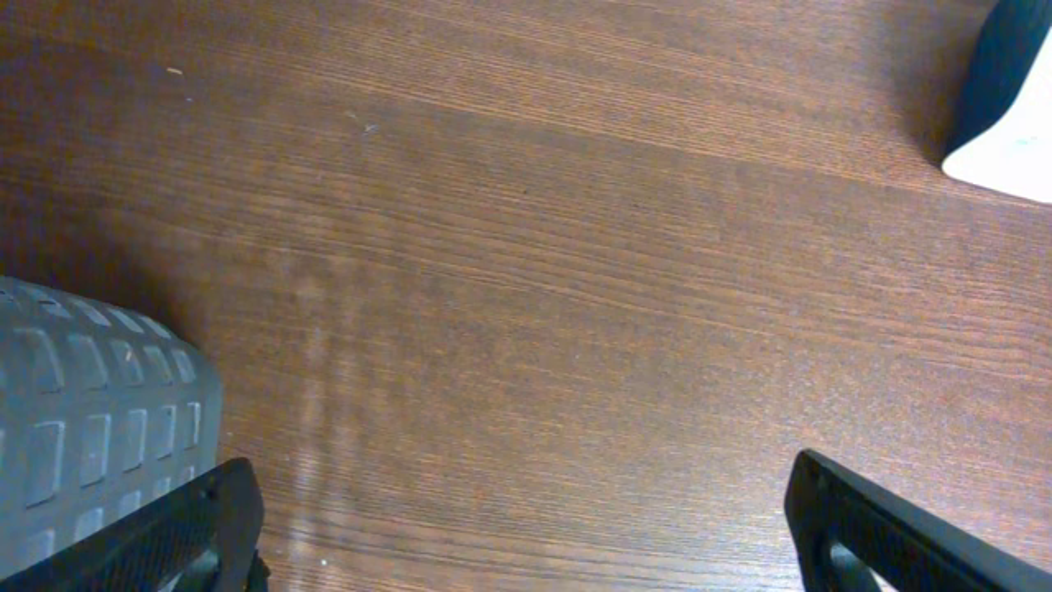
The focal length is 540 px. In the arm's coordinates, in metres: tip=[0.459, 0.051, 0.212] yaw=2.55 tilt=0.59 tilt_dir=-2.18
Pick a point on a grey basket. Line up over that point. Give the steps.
Grey basket: pixel (110, 388)
Spot straight below the gripper: (519, 406)
Gap right in the image ≈ -0.161 m
Gap up in the image ≈ 0.011 m
Image right, in the arm's axes = (cos(yaw), sin(yaw)) = (cos(2.55), sin(2.55)) = (-0.830, 0.558)
Image up, in the arm's axes = (-sin(yaw), cos(yaw)) = (-0.558, -0.830)
Move = gap right × image right + gap up × image up = -0.161 × (-0.830, 0.558) + 0.011 × (-0.558, -0.830) = (0.127, -0.099) m
New position = tip + move = (0.459, 0.051) + (0.127, -0.099) = (0.586, -0.048) m
Distance to move = √(0.127² + (-0.099)²) = 0.161 m
Lined up already (within 0.02 m)? 0.161 ≥ 0.02, so no
